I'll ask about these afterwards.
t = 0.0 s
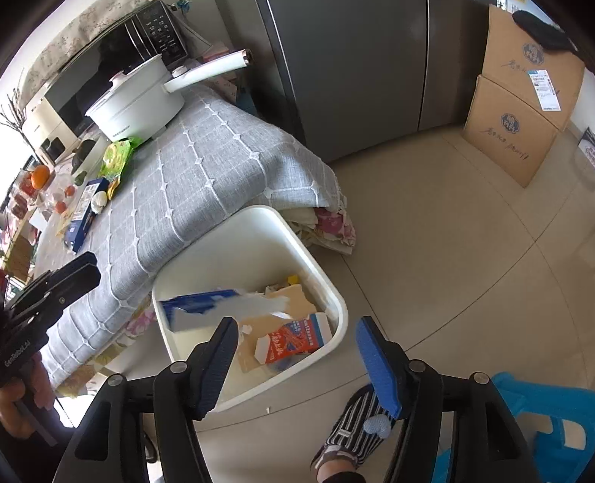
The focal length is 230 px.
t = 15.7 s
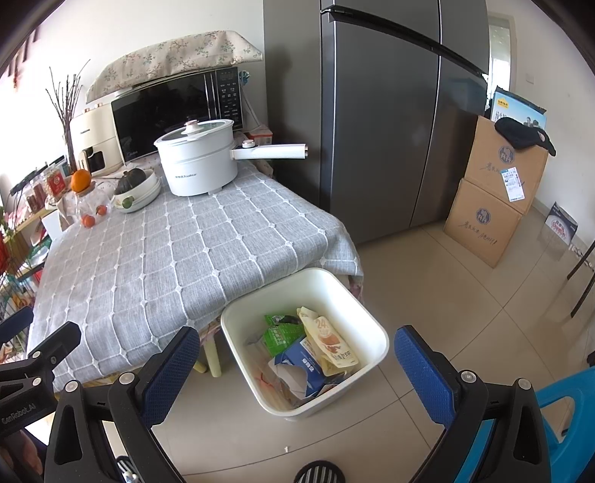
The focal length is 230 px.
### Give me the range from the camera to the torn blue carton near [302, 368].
0.347 metres

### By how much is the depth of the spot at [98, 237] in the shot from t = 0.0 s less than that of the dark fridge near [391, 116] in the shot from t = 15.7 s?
0.253 metres

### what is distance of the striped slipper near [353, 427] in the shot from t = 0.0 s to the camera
0.317 metres

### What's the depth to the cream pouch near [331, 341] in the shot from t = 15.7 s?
0.426 metres

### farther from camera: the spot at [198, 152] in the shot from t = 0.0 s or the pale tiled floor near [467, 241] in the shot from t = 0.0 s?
The pale tiled floor near [467, 241] in the shot from t = 0.0 s

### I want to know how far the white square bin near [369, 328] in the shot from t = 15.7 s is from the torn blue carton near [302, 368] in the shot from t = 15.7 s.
0.131 metres

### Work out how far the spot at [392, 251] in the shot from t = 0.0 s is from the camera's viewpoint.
0.528 metres

